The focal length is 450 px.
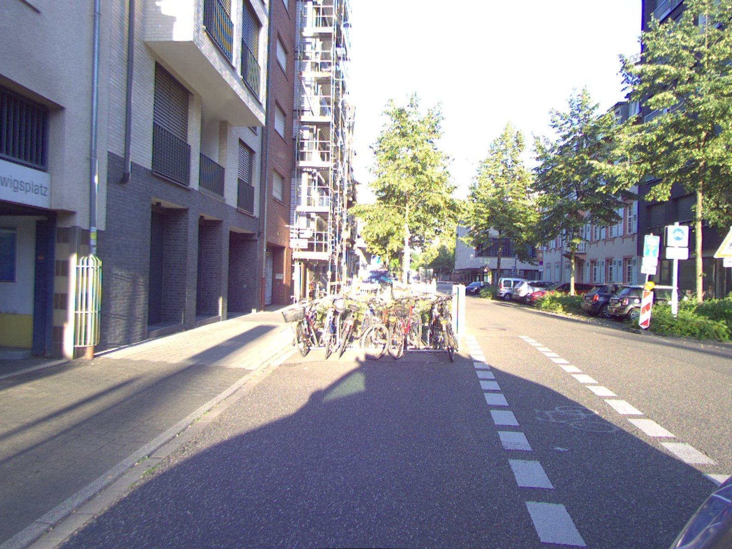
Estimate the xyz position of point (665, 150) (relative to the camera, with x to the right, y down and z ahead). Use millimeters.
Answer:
(9912, -3937, 15092)

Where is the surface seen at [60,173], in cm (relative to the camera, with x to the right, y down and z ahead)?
(-462, -148, 680)

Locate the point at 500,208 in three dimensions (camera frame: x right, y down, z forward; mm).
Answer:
(11003, -5221, 37227)

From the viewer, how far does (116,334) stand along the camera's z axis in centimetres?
824

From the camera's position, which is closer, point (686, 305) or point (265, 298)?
point (686, 305)

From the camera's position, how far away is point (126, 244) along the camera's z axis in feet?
27.8

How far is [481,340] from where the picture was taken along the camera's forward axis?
10.6m

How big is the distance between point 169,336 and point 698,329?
45.1ft

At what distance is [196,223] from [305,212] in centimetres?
916

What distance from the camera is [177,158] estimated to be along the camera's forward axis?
10540 millimetres

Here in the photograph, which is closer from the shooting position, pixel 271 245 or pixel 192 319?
pixel 192 319

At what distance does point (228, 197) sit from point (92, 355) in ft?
23.9

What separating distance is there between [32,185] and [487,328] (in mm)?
11180

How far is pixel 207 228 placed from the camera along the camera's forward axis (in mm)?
13331

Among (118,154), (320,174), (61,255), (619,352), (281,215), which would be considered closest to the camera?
(61,255)

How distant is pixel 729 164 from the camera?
13136mm

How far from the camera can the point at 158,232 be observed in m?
10.9

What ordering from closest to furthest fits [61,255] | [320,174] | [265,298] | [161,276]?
1. [61,255]
2. [161,276]
3. [265,298]
4. [320,174]

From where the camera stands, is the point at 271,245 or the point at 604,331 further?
the point at 271,245

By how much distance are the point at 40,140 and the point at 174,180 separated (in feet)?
12.7

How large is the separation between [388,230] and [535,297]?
56.2ft

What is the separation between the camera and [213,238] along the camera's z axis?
13312 millimetres

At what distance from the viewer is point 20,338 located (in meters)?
7.42
